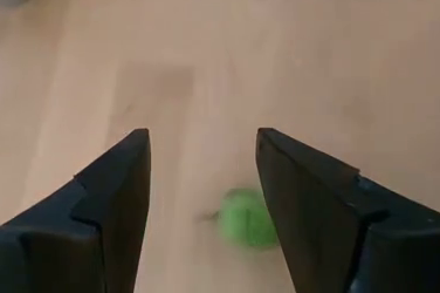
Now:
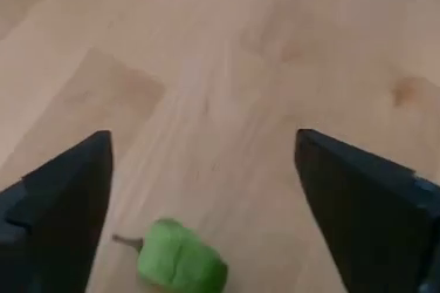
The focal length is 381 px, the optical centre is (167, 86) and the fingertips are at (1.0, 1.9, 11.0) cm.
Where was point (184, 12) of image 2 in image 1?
out of view
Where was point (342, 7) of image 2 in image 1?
out of view
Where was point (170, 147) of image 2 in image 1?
[216, 123]
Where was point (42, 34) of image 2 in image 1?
[77, 68]
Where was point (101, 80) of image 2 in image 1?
[139, 88]
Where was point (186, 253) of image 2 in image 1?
[252, 215]
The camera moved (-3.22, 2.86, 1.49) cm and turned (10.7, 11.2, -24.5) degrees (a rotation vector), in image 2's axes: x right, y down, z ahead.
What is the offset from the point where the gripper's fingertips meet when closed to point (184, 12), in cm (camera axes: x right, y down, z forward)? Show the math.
Match in image 1: out of view, so can't triangulate
Estimated depth ≈ 23.2 cm
Right of the camera = (x − centre x) × depth ÷ focal length = (184 − 167) × 23.2 ÷ 381 = 1.0 cm
Down from the camera = (y − centre y) × depth ÷ focal length = (12 − 86) × 23.2 ÷ 381 = -4.5 cm
Offset = (right, down, depth) − fingertips = (1.0, -4.5, 23.2) − (1.0, 1.9, 11.0) = (0.0, -6.4, 12.2) cm
Between the fingers? no
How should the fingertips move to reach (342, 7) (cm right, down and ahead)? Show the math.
Match in image 1: out of view, so can't triangulate
Estimated depth ≈ 24.3 cm
Right of the camera ≈ 11.3 cm
Down from the camera ≈ -5.1 cm
Offset = (right, down, depth) − fingertips = (11.3, -5.1, 24.3) − (1.0, 1.9, 11.0) = (10.3, -7.0, 13.3) cm
Between the fingers? no
